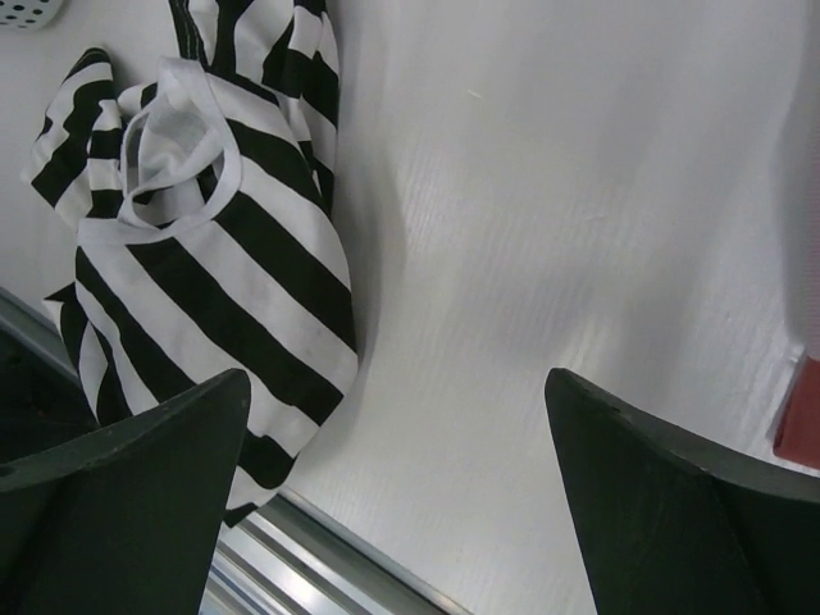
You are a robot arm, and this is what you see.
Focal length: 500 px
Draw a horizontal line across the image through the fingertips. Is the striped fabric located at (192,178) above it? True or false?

True.

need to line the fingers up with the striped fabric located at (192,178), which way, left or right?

left

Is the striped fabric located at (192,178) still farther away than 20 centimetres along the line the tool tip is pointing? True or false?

False.

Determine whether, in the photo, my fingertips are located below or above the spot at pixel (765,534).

Above.

